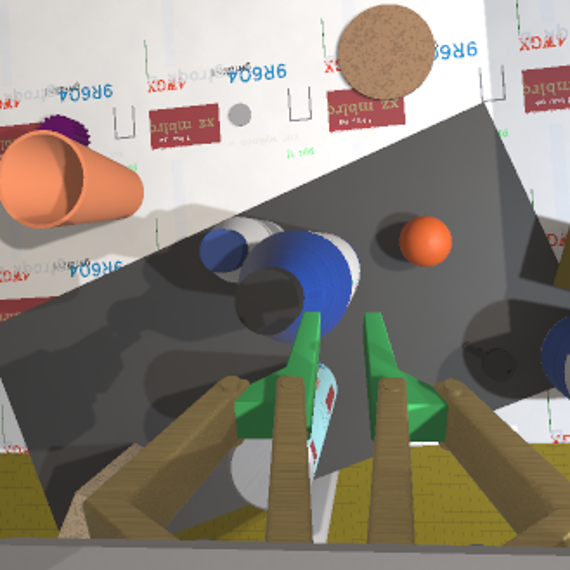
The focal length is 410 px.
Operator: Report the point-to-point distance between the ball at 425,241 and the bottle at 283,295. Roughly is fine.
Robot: My estimate is 17 cm.
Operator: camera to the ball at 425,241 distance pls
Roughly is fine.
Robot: 30 cm or so.
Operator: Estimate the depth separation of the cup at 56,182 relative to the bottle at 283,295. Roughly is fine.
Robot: The cup at 56,182 is farther by 19 cm.
